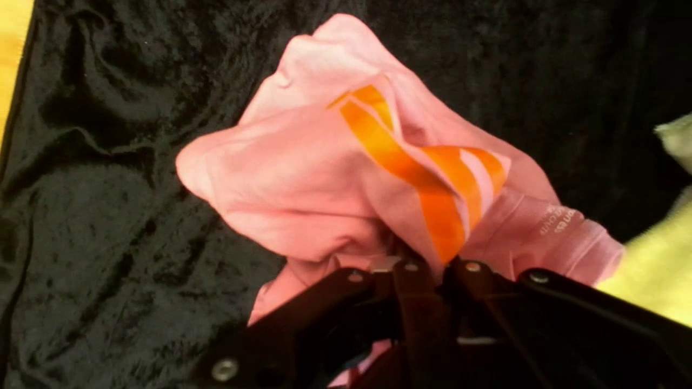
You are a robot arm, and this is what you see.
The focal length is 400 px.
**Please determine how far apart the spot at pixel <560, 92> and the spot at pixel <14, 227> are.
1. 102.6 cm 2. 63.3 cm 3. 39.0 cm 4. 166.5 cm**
3

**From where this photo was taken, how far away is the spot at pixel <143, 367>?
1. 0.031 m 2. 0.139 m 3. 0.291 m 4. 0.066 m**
3

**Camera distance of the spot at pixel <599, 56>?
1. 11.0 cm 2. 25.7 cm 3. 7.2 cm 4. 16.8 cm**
2

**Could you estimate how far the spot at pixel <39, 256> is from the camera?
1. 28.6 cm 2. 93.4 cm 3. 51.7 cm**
1

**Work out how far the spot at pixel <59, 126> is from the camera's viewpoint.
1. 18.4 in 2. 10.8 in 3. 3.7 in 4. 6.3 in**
2

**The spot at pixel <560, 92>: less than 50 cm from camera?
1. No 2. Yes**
2

